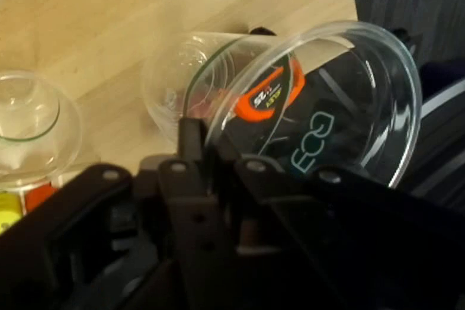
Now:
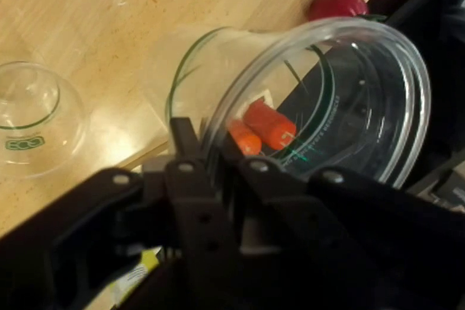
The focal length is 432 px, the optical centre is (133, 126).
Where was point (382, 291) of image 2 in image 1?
on the gripper
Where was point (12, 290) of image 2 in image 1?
on the gripper
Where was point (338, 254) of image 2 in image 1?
on the gripper
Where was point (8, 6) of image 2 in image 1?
out of view
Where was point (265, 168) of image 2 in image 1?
on the gripper
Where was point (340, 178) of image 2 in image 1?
on the gripper
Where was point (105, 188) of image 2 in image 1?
on the gripper
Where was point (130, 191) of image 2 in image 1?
on the gripper
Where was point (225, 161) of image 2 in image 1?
on the gripper
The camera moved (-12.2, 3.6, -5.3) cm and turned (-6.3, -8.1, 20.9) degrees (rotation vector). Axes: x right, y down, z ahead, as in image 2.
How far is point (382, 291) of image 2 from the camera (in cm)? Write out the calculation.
Same point in image 1: it moves with the camera, so can't triangulate
Depth ≈ 7.7 cm
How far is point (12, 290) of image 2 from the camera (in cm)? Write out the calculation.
Same point in image 1: it moves with the camera, so can't triangulate
Depth ≈ 8.4 cm
